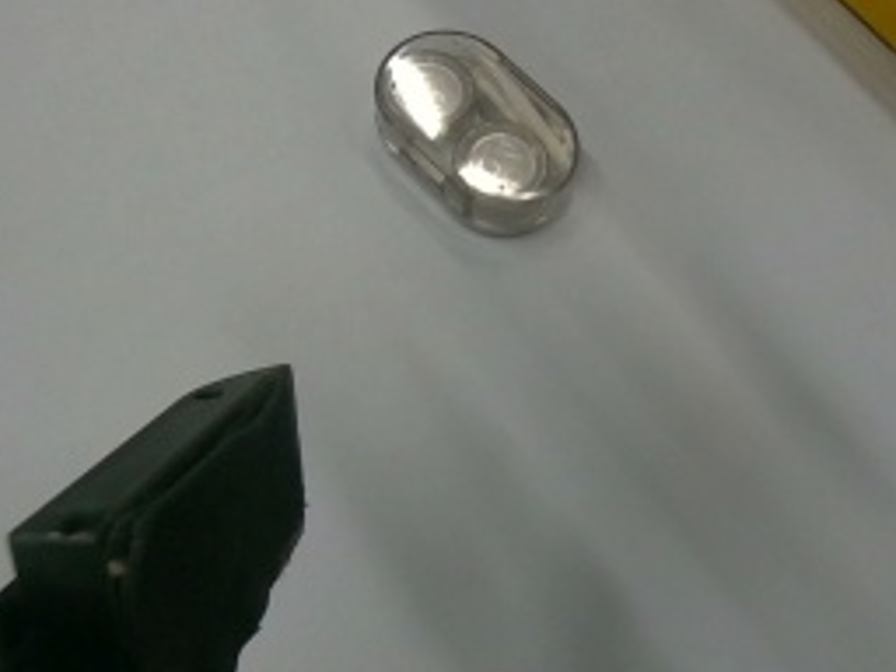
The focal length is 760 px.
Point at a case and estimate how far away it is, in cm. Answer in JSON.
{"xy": [481, 127], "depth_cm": 20.8}
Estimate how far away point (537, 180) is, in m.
0.206
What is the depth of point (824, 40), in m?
0.256
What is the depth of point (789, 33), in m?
0.256
